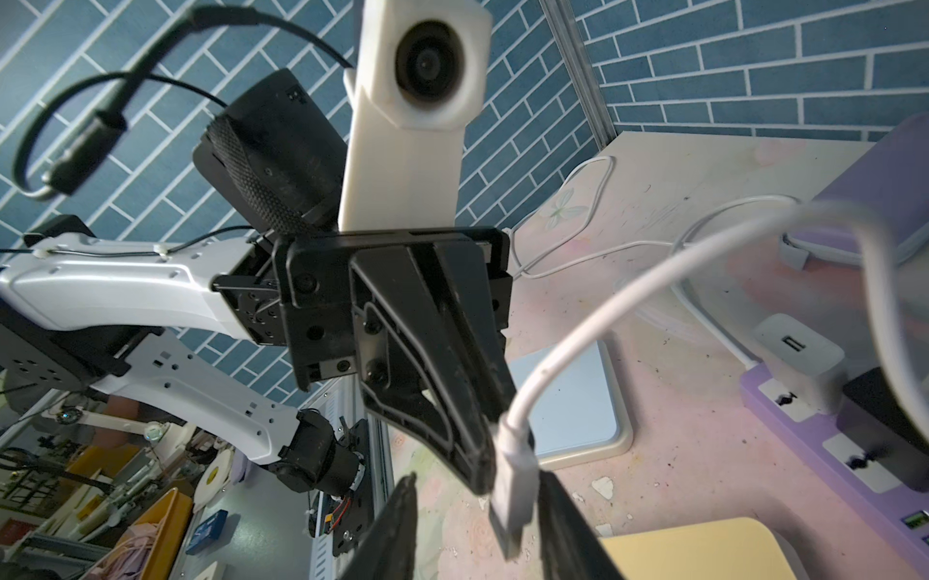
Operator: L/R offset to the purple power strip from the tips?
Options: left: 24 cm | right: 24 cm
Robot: right: 24 cm
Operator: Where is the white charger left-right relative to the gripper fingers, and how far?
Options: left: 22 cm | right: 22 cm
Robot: right: 22 cm
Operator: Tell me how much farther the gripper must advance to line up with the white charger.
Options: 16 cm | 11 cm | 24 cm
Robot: 11 cm
